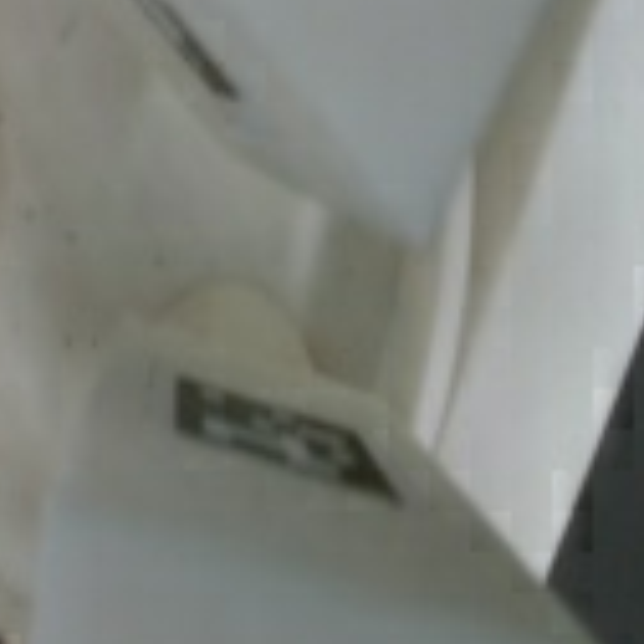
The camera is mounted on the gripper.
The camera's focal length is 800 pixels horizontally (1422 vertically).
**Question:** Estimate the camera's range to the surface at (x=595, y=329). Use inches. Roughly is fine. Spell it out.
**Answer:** five inches

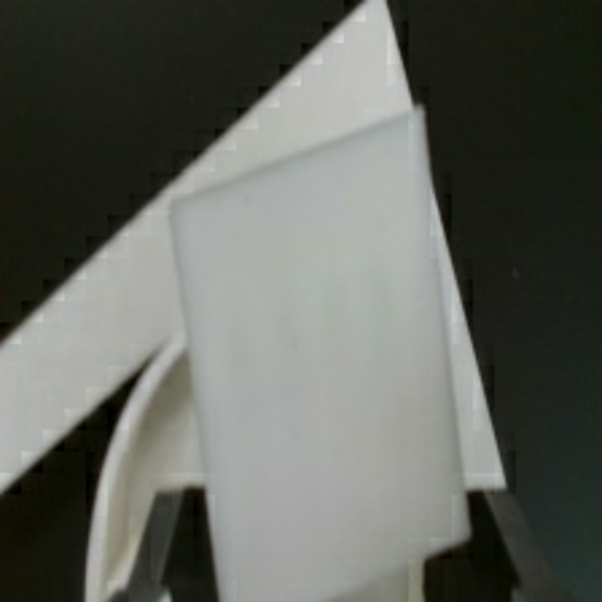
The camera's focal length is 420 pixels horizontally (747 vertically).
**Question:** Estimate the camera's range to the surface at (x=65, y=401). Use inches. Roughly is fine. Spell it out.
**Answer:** five inches

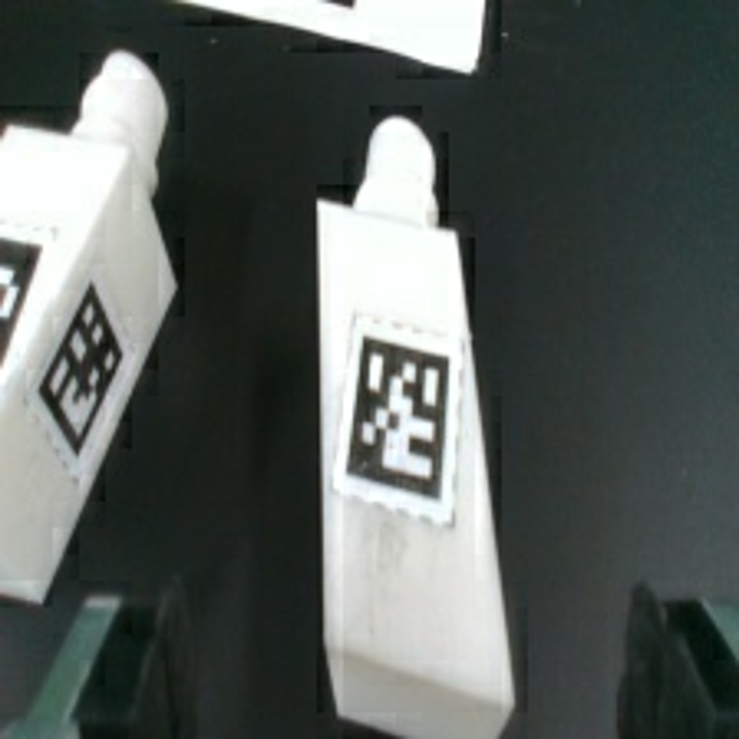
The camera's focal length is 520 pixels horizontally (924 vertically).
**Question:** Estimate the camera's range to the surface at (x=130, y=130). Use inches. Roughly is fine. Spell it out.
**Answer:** six inches

